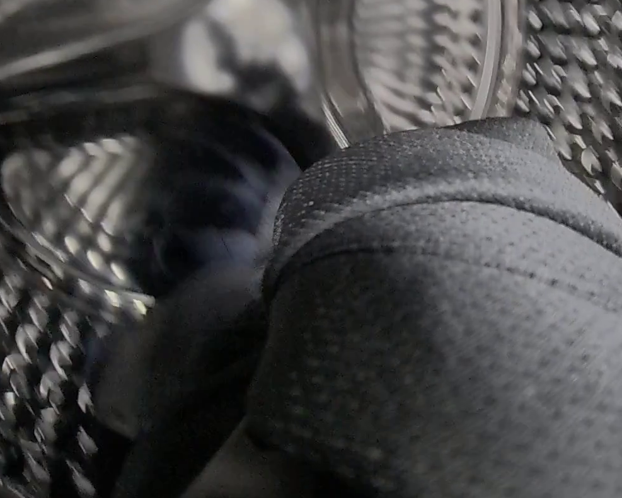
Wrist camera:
pixel (132, 106) depth (from camera) = 18.1 cm
lens-to-pixel (66, 166) distance = 21.1 cm
pixel (528, 92) depth (from camera) = 23.2 cm
depth reading for pixel (87, 245) = 25.6 cm
pixel (93, 21) camera depth = 14.7 cm
less depth (pixel (132, 264) vs pixel (571, 8)) = pixel (571, 8)
